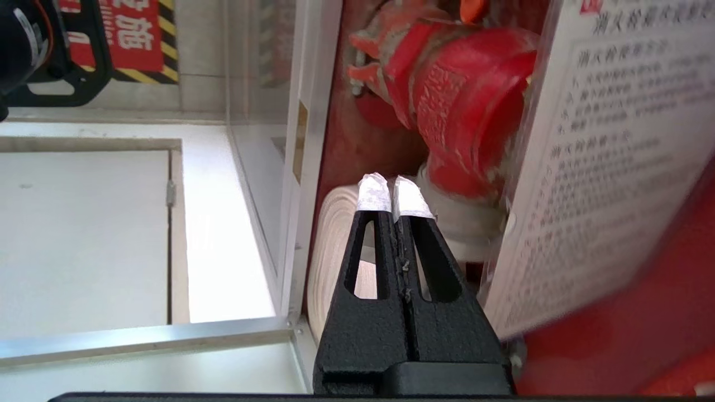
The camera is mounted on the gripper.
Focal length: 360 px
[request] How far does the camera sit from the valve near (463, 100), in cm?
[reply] 23.2 cm
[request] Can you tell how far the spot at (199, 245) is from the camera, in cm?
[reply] 80.8 cm
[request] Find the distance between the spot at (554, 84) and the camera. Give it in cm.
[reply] 12.6 cm
